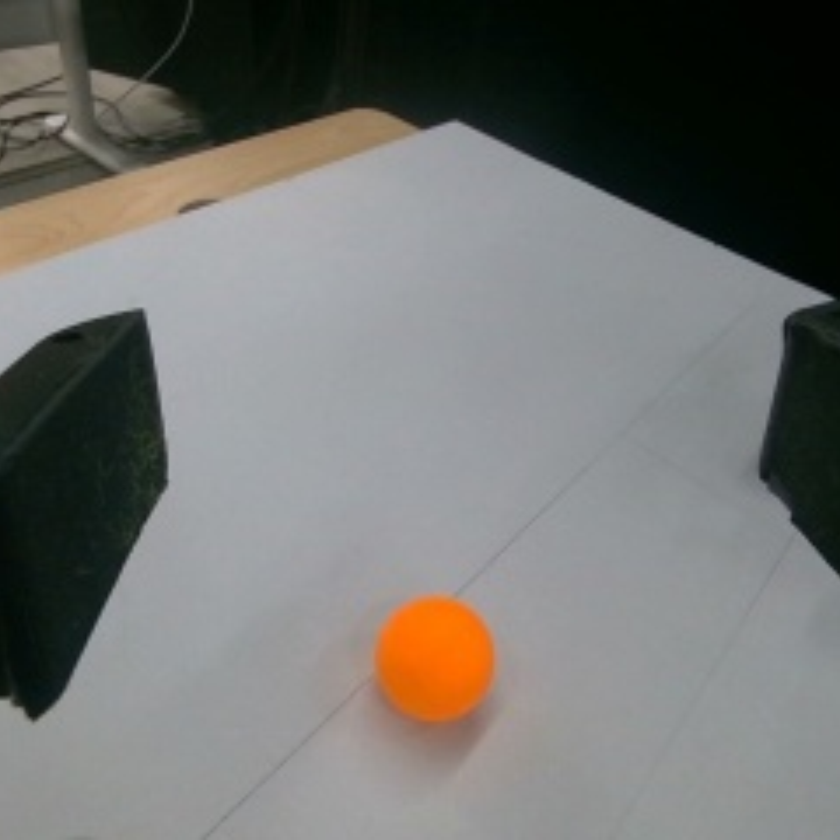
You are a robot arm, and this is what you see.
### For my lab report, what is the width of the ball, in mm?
My estimate is 39 millimeters.

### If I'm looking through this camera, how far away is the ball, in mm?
Estimated at 239 millimeters.

